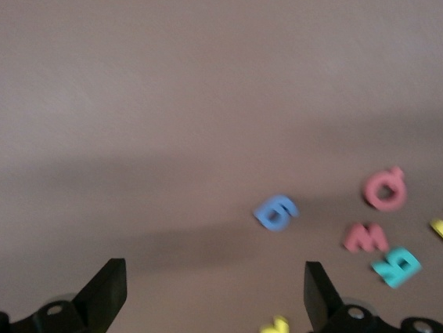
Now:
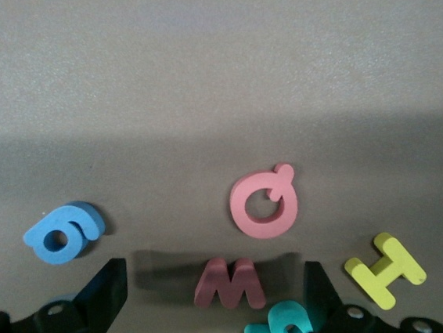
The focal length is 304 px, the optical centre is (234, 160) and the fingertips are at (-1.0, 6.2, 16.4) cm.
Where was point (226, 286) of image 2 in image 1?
[364, 238]
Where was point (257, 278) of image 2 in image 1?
[383, 233]
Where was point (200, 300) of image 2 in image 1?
[350, 246]
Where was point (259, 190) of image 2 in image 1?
[382, 183]
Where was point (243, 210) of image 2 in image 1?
[374, 195]
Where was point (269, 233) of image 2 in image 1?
[390, 207]
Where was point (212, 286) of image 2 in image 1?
[355, 239]
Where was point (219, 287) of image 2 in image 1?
[360, 239]
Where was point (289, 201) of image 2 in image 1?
[401, 189]
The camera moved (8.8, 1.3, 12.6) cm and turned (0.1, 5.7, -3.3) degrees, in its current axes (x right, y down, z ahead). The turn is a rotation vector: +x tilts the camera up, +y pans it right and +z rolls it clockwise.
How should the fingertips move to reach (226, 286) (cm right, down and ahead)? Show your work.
Match in image 1: (364, 238)
Lens distortion: small
With the camera's turn undone = (364, 238) rotated by (-0.1, -5.7, 3.3) degrees = (325, 242)
Parallax in x = 325 - 226 = 99 px
Pixels from centre = 325 - 234 = 91 px
Depth = (focal length × move right - pixels from centre × move ahead) / parallax = (304 × 8.8 - 91 × 12.6) / 99 = (2675.2 - 1146.6) / 99 = 1528.6 / 99 = 15.4 cm
Right of the camera = (x - centre x) × depth / focal length = (226 - 234) × 15.4 / 304 = -0.4 cm
Down from the camera = (y - centre y) × depth / focal length = (286 - 160) × 15.4 / 304 = 6.4 cm
Offset = (right, down, depth) - fingertips = (-0.4, 6.4, 15.4) - (-1.0, 6.2, 16.4) = (0.6, 0.2, -1.0) cm
Between the fingers? yes
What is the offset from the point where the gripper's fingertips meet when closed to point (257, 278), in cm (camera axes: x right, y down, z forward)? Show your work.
Match in image 1: (383, 233)
Lens distortion: small
With the camera's turn undone = (383, 233) rotated by (-0.1, -5.7, 3.3) degrees = (343, 238)
Parallax in x = 343 - 257 = 86 px
Pixels from centre = 343 - 234 = 109 px
Depth = (focal length × move right - pixels from centre × move ahead) / parallax = (304 × 8.8 - 109 × 12.6) / 86 = (2675.2 - 1373.4) / 86 = 1301.8 / 86 = 15.1 cm
Right of the camera = (x - centre x) × depth / focal length = (257 - 234) × 15.1 / 304 = 1.1 cm
Down from the camera = (y - centre y) × depth / focal length = (278 - 160) × 15.1 / 304 = 5.9 cm
Offset = (right, down, depth) - fingertips = (1.1, 5.9, 15.1) - (-1.0, 6.2, 16.4) = (2.1, -0.3, -1.3) cm
Between the fingers? maybe
